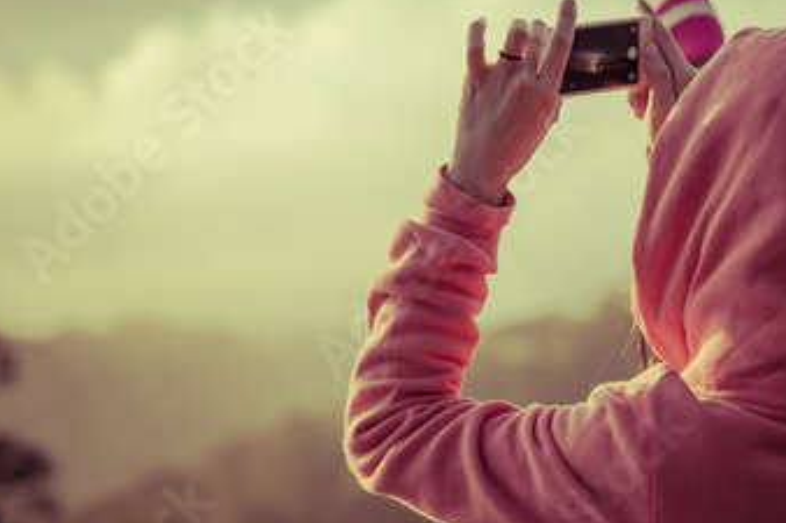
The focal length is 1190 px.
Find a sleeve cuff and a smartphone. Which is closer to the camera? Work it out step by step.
Sleeve cuff: at (466, 215), depth: about 100.4 cm
Smartphone: at (605, 54), depth: about 114.7 cm
Comparison: 100.4 < 114.7
Answer: sleeve cuff
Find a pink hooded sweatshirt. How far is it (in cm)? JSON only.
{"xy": [747, 373], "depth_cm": 90.8}
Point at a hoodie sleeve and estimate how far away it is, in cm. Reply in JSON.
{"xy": [489, 440], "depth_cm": 94.5}
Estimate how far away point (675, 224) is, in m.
0.972
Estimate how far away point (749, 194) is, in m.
0.913
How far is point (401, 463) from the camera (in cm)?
95.8
